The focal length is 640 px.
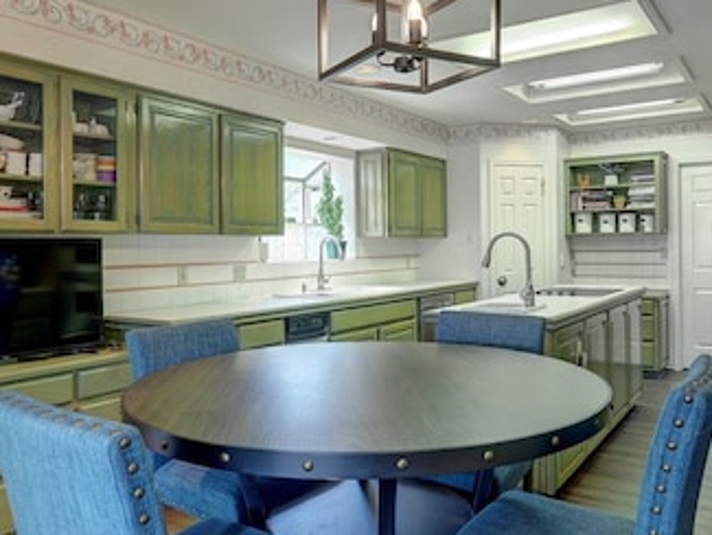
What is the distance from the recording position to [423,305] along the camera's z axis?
4.99 metres

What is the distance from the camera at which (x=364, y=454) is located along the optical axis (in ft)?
3.77

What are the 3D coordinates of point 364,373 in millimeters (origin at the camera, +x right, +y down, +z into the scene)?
(30, 311, 1867)

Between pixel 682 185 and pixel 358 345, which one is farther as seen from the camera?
pixel 682 185

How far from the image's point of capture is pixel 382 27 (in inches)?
56.1

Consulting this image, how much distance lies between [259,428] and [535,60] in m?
3.33

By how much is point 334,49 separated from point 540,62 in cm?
131

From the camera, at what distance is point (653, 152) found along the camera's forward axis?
6.06m

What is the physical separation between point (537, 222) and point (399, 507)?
4.68m

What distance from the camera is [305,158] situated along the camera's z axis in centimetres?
515

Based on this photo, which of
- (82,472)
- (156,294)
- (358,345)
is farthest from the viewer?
(156,294)

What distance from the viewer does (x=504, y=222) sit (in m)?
6.00

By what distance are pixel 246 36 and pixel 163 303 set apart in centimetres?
159

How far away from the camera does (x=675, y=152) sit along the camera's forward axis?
6.05 meters

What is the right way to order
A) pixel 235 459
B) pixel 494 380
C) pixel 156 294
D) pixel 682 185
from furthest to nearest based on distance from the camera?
pixel 682 185 > pixel 156 294 > pixel 494 380 > pixel 235 459

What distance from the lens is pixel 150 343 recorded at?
2266 millimetres

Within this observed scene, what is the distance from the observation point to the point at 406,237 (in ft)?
19.4

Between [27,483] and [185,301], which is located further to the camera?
[185,301]

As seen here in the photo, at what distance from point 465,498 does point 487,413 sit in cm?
60

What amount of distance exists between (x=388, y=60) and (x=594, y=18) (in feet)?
6.44

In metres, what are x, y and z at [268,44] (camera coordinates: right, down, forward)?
(-0.50, -1.28, 3.68)

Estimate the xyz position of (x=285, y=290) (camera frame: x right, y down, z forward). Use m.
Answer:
(-0.50, 0.17, 4.69)

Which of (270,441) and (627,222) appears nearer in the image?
(270,441)
